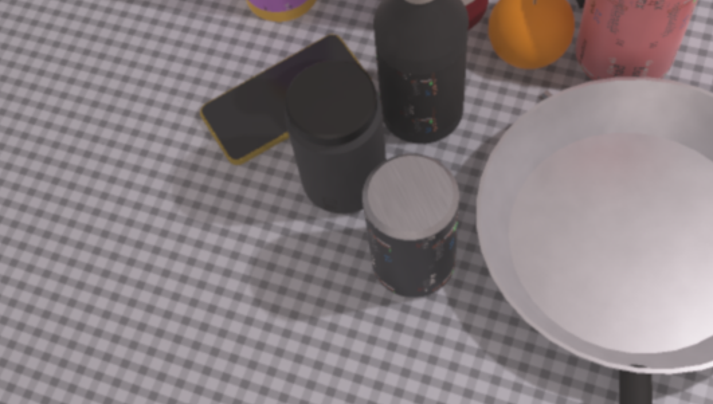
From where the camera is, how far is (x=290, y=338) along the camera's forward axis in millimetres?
770

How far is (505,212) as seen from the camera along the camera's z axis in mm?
791

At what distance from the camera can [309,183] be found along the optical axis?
777mm

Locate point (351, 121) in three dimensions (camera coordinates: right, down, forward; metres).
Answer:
(-0.004, -0.057, 0.702)

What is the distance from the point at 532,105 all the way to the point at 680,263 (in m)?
0.18

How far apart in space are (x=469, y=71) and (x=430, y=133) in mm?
79

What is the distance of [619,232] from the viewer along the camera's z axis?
785 millimetres

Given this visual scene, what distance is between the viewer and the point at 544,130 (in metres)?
0.80

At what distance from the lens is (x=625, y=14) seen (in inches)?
29.60

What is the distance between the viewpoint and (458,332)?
2.503 feet

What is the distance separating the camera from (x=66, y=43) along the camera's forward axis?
910 mm

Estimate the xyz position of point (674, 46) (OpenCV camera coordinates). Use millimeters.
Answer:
(248, -121, 799)
